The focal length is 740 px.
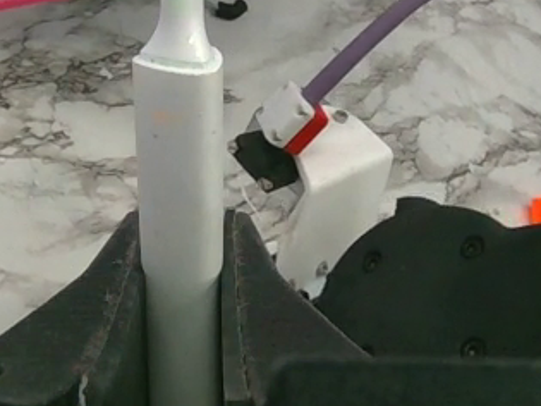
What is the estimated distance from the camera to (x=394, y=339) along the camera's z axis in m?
0.19

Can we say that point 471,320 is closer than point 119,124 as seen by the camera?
Yes

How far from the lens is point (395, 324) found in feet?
0.62

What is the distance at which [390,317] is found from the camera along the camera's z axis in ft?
0.63

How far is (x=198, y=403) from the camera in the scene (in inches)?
4.67

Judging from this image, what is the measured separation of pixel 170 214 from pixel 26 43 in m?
0.38

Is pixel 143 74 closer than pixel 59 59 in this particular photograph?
Yes

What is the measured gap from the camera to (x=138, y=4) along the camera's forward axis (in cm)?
49.5

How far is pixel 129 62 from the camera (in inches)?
18.54

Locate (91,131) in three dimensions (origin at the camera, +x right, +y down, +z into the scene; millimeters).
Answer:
(-107, -43, 437)

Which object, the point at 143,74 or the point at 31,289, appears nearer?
the point at 143,74

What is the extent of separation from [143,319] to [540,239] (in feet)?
0.36

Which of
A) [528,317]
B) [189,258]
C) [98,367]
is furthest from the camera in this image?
[528,317]

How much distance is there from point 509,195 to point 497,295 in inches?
16.18

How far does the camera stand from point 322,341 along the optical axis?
8.7cm

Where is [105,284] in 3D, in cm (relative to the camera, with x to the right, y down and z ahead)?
(-2.3, 1.1, 10.4)

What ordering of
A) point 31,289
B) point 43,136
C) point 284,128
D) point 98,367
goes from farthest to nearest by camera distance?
1. point 43,136
2. point 31,289
3. point 284,128
4. point 98,367

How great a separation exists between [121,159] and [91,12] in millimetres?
109

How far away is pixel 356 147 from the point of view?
279 millimetres

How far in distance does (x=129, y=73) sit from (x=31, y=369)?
41.0 centimetres

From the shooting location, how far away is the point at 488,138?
588 mm

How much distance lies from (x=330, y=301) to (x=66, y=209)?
0.24 metres

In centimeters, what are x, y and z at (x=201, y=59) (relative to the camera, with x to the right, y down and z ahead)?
(-0.9, -1.9, 9.7)
